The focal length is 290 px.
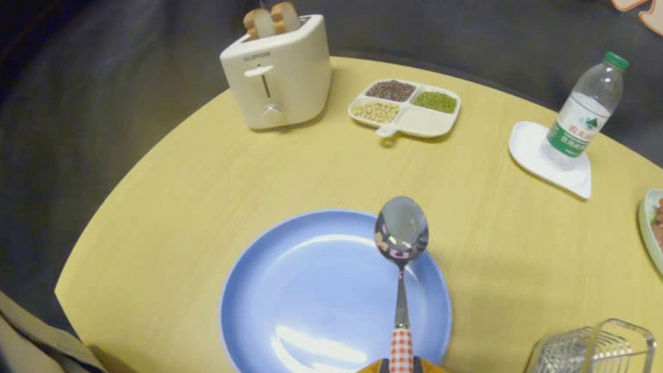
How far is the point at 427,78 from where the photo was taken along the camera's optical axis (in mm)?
539

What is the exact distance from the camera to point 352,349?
21.6 cm

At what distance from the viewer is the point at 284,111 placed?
426 mm

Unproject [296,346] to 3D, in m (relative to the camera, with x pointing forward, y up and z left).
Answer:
(0.226, -0.161, 0.040)

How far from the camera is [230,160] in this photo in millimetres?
436

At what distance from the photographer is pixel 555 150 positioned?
0.32 metres

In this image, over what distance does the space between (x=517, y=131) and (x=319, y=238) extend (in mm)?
351

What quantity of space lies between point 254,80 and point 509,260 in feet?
1.36

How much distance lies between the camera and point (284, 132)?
1.505ft

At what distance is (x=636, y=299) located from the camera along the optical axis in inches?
6.72

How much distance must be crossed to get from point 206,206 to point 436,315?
32.7cm

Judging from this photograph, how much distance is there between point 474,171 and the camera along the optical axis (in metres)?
0.35

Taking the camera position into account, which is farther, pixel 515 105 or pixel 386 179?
pixel 515 105

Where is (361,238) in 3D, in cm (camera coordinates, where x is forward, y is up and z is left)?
(28.9, -6.0, -3.0)

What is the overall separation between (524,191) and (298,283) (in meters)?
0.30

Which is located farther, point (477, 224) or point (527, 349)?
point (477, 224)

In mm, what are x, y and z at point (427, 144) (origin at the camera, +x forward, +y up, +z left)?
(392, 71, -131)

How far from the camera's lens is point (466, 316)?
22.0 cm

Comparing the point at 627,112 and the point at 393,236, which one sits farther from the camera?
the point at 627,112

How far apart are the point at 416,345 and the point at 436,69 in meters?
0.63

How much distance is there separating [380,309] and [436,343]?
0.07 metres
